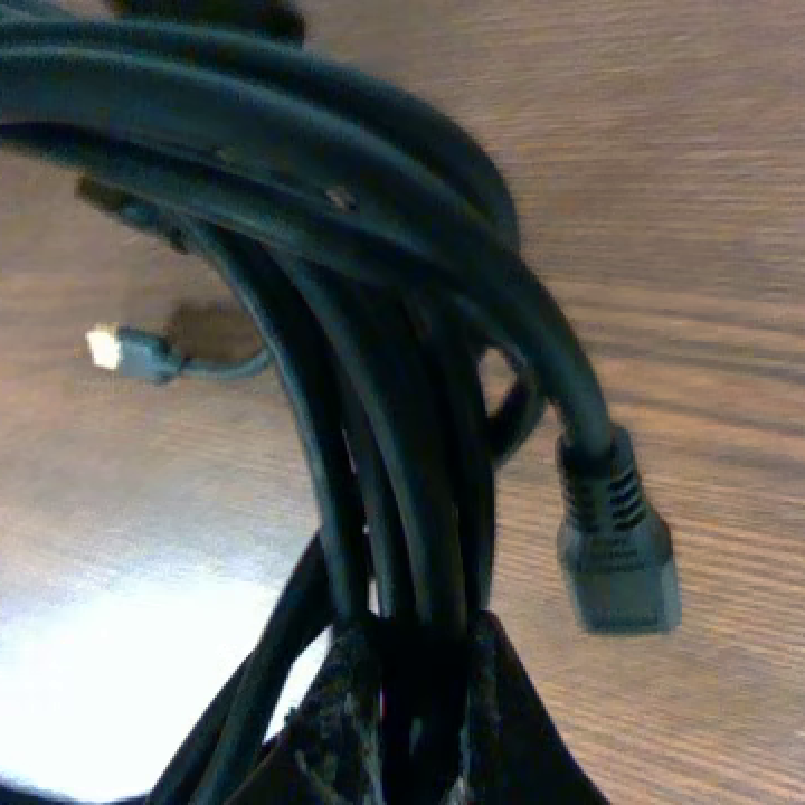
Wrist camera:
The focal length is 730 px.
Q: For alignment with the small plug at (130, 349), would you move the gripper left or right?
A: left
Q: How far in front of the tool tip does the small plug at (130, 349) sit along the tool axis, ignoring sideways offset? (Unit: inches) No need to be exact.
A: 6
